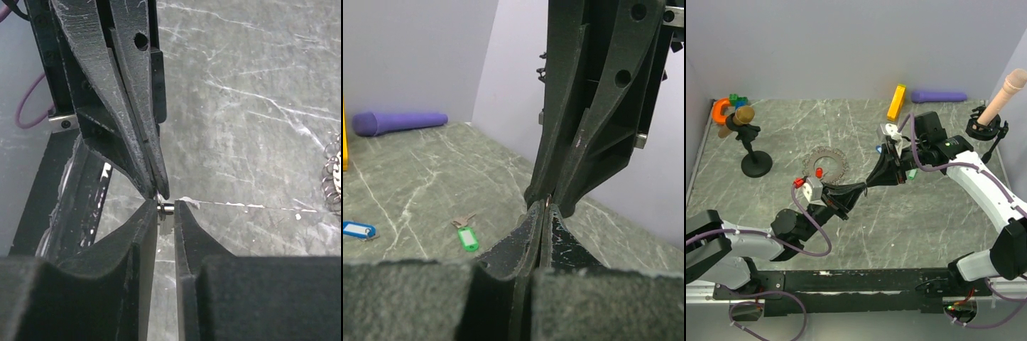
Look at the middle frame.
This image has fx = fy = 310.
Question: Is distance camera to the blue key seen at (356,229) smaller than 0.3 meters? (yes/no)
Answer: No

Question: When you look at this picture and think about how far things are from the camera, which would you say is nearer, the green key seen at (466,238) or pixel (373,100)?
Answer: The green key seen at (466,238) is nearer.

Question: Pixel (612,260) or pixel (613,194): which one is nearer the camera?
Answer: It's pixel (612,260).

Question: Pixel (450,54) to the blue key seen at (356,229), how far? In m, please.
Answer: Around 0.490 meters, point to point.

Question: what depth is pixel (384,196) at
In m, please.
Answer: Its depth is about 0.526 meters.

